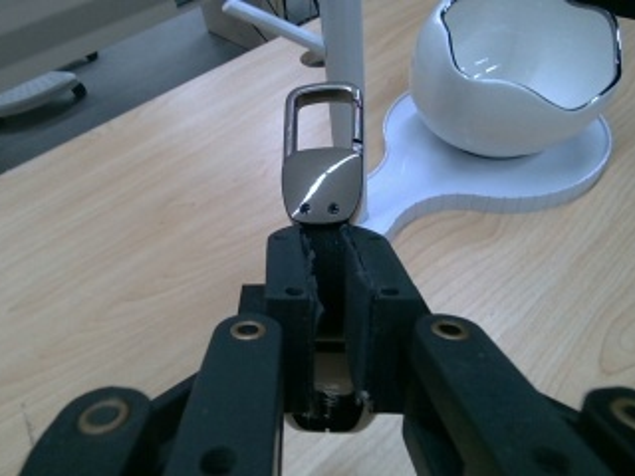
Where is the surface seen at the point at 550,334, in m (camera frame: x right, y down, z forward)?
(0.130, 0.054, 0.252)

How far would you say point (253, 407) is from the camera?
56 mm

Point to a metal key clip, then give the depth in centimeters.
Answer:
[320,163], 11.4 centimeters

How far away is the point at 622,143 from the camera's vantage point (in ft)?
1.165

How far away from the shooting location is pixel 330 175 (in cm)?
11.2

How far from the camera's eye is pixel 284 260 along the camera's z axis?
0.303ft

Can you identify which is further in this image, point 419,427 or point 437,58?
point 437,58

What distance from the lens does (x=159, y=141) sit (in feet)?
1.359

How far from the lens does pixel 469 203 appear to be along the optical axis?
1.036 ft

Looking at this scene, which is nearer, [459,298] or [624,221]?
[459,298]

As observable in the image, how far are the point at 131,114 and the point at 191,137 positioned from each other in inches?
3.78

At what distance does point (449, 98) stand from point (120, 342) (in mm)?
265

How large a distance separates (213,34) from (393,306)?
2171 millimetres

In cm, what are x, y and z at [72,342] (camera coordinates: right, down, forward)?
(-16.1, 6.9, 27.0)

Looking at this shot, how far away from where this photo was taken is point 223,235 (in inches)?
12.72

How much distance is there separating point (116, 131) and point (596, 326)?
1.435ft

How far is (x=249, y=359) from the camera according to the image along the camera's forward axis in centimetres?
6.5
